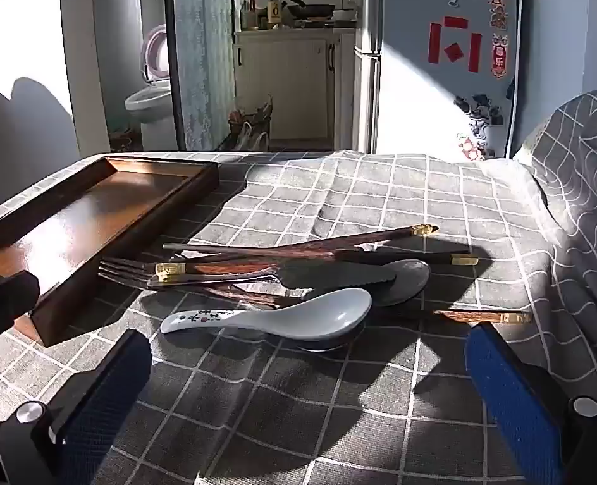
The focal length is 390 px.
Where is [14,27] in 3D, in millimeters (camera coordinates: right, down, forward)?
(-674, -485, 620)

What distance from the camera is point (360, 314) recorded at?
0.214 m

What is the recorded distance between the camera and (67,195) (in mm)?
410

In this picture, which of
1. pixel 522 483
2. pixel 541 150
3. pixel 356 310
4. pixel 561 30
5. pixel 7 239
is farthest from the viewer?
pixel 561 30

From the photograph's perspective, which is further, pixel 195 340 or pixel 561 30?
pixel 561 30

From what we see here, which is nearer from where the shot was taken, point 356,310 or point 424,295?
point 356,310

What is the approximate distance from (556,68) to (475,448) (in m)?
0.868

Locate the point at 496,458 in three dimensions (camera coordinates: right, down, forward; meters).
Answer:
(0.096, 0.108, 0.151)

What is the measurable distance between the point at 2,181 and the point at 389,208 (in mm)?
1041

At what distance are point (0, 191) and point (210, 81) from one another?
1.202 meters

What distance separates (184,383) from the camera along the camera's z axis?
0.669 feet

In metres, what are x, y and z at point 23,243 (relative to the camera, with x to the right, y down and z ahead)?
(-0.280, 0.006, 0.323)

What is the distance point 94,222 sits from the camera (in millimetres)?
356

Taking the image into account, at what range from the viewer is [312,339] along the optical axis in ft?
0.712

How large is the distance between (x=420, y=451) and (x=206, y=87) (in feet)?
6.021

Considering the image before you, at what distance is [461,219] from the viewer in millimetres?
357

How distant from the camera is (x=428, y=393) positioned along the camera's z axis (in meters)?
0.192

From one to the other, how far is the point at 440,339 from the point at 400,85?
2.601 ft

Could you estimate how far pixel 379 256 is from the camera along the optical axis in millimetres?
294

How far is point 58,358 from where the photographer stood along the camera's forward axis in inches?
8.35

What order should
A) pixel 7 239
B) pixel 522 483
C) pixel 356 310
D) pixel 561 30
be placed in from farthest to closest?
1. pixel 561 30
2. pixel 7 239
3. pixel 356 310
4. pixel 522 483

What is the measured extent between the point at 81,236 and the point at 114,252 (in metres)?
0.078

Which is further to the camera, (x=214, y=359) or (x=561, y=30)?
(x=561, y=30)
